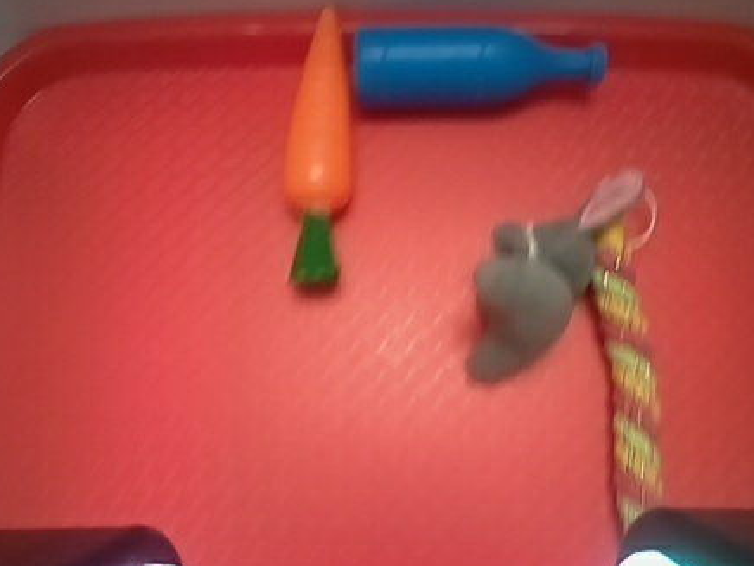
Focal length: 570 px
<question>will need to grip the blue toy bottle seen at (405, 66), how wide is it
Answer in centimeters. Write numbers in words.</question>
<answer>Three centimetres</answer>
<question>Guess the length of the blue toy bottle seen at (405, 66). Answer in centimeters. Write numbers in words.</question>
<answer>Eleven centimetres</answer>
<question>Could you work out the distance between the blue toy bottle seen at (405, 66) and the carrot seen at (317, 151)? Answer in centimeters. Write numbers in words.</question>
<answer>Five centimetres</answer>
